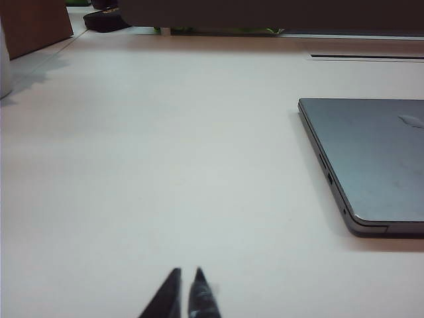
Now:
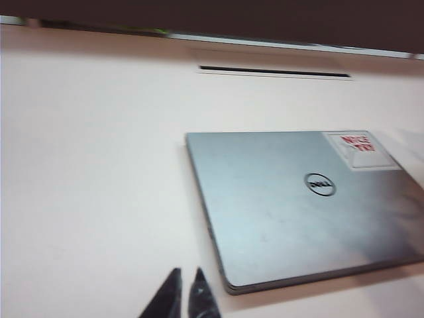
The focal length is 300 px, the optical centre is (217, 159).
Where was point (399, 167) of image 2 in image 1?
out of view
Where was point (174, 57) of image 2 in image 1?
[285, 50]
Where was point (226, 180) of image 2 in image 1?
[345, 136]
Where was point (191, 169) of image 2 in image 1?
[306, 130]
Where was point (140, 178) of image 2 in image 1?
[255, 135]
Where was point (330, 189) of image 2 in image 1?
out of view
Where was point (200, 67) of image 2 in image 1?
[310, 55]
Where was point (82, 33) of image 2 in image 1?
[203, 38]
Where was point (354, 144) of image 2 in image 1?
out of view
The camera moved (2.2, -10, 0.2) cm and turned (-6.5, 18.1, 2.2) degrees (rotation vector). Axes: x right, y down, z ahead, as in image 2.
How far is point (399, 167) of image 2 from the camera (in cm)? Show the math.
Match in image 1: out of view, so can't triangulate
Estimated depth ≈ 46.6 cm
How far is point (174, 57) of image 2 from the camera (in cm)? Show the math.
Match in image 1: (285, 50)
Lens distortion: small
With the camera's turn undone = (285, 50) rotated by (6.5, -18.1, -2.2) degrees = (185, 11)
Parallax in y = 11 - 57 = -46 px
Pixels from centre = 11 - 159 = -148 px
Depth = (focal length × move down - pixels from centre × move ahead) / parallax = (300 × (-10) - (-148) × 0.2) / (-46) = (-3000 - (-29.6)) / (-46) = -2970.4 / (-46) = 64.6 cm
